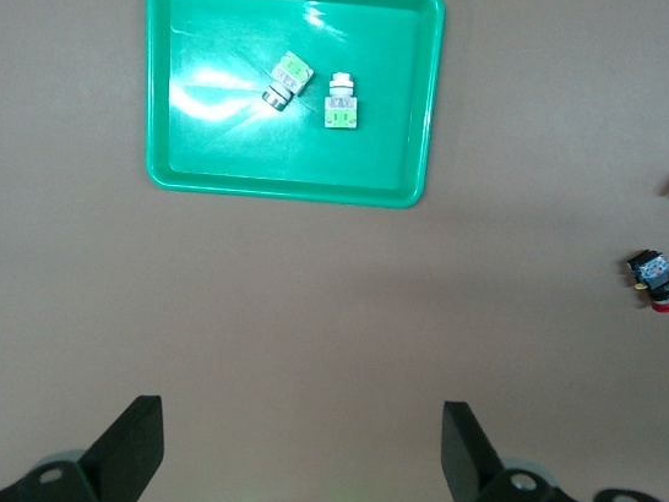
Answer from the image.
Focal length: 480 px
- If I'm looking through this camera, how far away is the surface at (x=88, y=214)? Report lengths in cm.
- 60.5 centimetres
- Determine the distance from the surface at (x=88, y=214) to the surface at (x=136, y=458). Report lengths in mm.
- 551 millimetres
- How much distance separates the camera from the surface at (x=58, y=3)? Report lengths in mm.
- 550 millimetres
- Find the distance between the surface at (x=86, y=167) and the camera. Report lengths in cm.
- 59.2 centimetres
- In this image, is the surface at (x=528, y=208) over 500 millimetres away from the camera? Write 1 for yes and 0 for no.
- 1
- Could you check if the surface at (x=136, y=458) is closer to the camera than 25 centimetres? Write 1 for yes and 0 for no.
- 1
